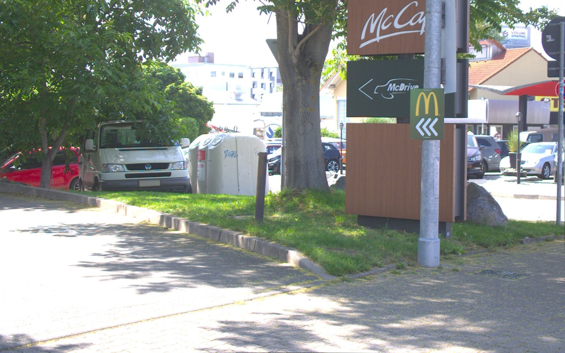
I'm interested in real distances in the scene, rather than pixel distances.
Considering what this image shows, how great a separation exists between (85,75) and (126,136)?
2097 mm

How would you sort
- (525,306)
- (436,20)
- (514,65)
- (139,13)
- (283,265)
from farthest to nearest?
(514,65), (139,13), (436,20), (283,265), (525,306)

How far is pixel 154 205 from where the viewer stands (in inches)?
562

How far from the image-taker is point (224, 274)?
9.17 meters

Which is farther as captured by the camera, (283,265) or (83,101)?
(83,101)

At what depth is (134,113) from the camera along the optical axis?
20399 millimetres

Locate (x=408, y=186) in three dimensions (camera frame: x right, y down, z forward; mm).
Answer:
(1467, 152, 11612)

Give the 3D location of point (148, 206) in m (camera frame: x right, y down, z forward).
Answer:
(-1.90, 0.47, 14.44)

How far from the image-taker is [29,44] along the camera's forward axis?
19731 millimetres

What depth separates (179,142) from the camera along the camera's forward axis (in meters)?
20.5

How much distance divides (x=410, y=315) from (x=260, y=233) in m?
3.63

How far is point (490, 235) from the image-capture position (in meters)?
11.9

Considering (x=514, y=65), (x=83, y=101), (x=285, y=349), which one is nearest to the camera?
(x=285, y=349)

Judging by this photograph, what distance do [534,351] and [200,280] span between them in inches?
126

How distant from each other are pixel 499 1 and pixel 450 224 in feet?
14.5

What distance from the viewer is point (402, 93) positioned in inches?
454

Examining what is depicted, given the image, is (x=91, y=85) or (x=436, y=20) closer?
(x=436, y=20)

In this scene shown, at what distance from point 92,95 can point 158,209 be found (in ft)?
18.6

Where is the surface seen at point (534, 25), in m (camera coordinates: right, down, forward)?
(4.27, -2.47, 16.97)

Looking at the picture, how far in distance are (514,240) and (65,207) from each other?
7.17 metres

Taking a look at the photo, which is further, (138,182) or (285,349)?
(138,182)

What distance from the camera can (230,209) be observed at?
44.4ft

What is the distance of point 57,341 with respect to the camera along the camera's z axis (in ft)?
21.1
